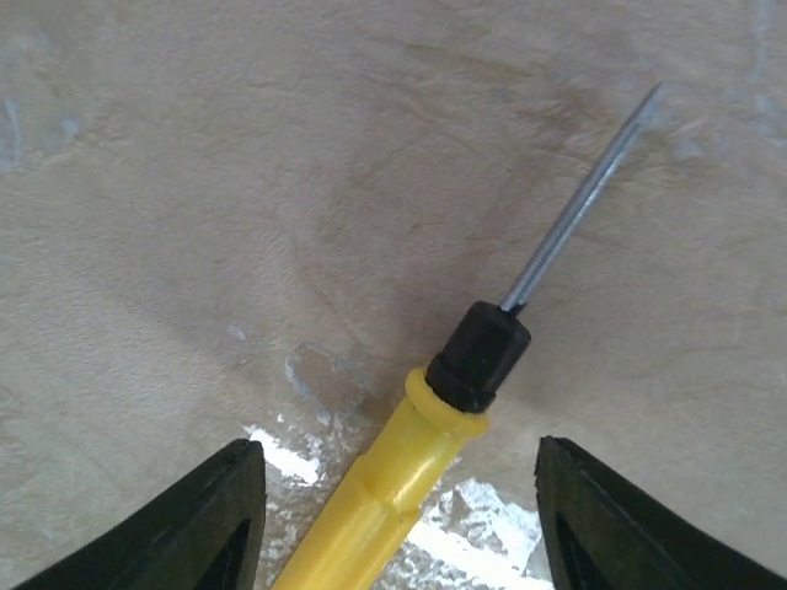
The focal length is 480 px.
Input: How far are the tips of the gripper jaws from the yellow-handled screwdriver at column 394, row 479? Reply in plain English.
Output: The yellow-handled screwdriver at column 394, row 479 sits 0.4 cm from the gripper's fingertips.
